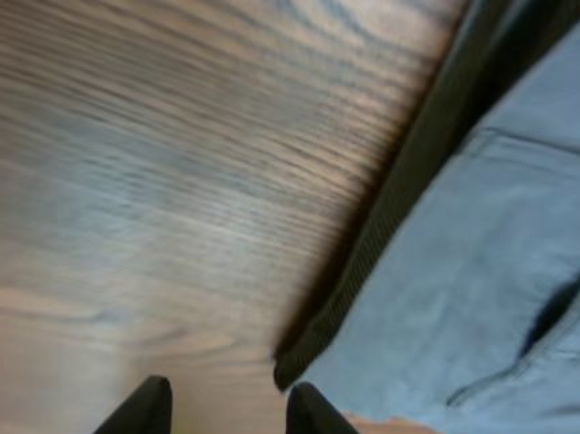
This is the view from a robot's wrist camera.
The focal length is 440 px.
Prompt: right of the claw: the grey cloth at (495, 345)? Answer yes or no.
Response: yes

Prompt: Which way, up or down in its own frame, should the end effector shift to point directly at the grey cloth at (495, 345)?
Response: down

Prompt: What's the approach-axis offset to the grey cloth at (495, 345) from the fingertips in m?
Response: about 0.118 metres

